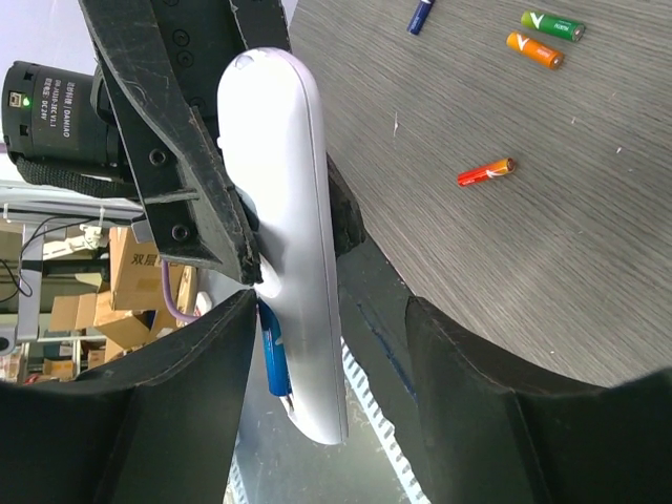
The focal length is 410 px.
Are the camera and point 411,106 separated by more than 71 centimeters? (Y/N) N.
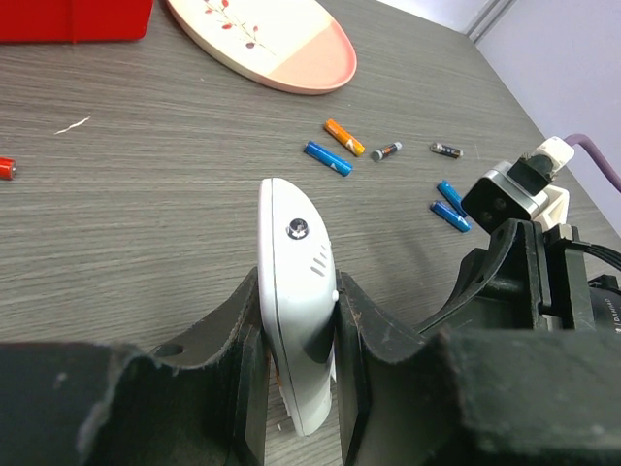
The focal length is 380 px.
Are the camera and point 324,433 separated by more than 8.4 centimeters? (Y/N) Y.
